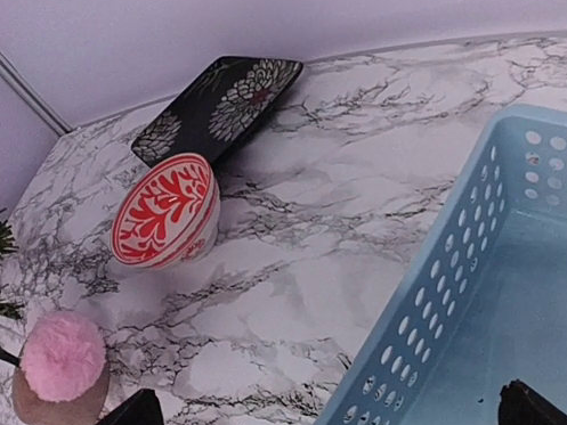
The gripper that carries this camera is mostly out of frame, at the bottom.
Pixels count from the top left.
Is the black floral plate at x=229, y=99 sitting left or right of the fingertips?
left
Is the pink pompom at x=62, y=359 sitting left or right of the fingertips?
left
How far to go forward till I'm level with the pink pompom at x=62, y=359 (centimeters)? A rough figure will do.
roughly 7 centimeters
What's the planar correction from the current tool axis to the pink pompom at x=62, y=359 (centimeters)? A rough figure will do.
left 16 centimeters, down 8 centimeters
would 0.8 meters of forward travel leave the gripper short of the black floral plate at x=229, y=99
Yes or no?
no
